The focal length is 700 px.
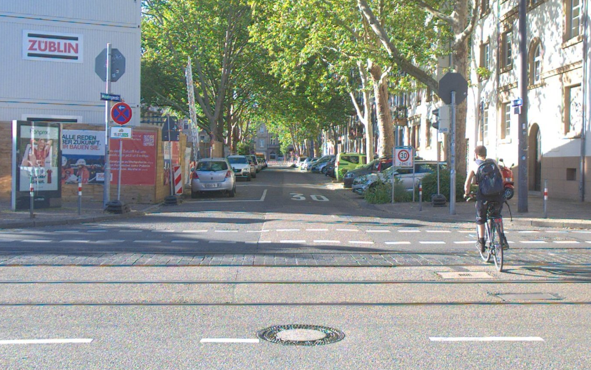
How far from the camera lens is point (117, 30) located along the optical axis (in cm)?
2577

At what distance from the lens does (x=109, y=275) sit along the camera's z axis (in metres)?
9.60

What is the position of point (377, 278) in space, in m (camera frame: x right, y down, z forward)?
(1.10, 1.20, 9.36)

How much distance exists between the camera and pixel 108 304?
25.2 ft

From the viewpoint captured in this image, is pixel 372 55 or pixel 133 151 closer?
pixel 133 151

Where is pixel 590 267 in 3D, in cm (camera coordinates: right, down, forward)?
(445, 119, 1033)

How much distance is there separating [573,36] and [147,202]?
16303 millimetres

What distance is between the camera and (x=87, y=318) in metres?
6.89

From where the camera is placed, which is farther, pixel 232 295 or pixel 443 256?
pixel 443 256

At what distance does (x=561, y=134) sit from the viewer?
25.3 meters

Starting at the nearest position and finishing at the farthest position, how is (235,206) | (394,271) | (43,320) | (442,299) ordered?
1. (43,320)
2. (442,299)
3. (394,271)
4. (235,206)

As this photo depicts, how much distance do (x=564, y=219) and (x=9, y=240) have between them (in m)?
13.0

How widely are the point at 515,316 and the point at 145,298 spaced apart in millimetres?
3996

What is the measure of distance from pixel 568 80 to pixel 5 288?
21560 millimetres

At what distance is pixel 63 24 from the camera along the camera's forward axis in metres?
25.1

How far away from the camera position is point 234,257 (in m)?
11.5

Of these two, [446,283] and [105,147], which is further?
[105,147]

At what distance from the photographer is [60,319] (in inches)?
271

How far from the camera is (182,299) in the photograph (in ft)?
25.8

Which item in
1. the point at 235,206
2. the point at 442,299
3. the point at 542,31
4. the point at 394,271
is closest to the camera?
the point at 442,299

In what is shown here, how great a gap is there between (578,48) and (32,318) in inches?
860

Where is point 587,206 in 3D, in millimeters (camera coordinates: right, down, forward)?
(8970, 643, 20979)

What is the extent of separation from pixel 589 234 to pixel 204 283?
9.94m
